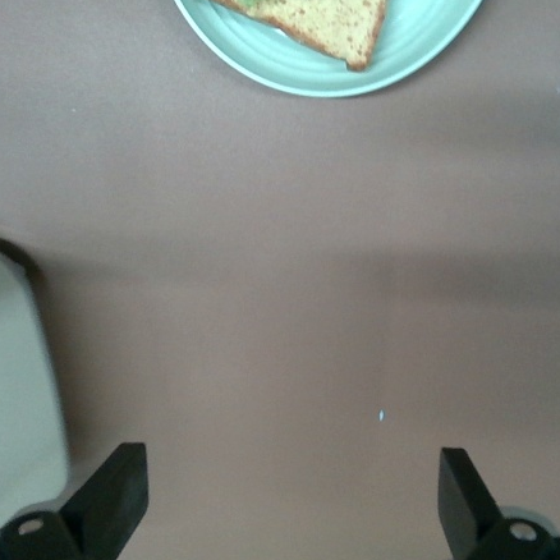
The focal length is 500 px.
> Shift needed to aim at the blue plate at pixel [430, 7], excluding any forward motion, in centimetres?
7.1 to the right and 21.4 up
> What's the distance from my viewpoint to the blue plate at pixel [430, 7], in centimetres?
28.6
